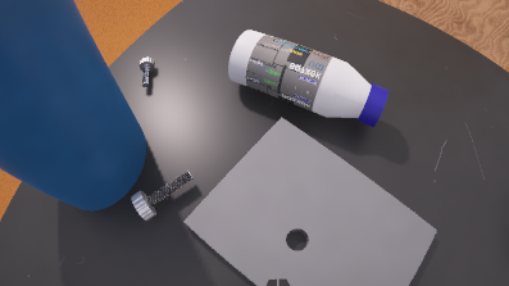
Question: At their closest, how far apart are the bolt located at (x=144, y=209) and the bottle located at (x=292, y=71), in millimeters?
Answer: 77mm

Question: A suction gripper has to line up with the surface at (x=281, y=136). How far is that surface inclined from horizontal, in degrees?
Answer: 0°

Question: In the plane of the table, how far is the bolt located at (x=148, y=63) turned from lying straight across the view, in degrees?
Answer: 80°

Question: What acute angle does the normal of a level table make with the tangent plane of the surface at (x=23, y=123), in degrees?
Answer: 1°

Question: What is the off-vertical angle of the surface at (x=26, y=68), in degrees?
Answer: 0°

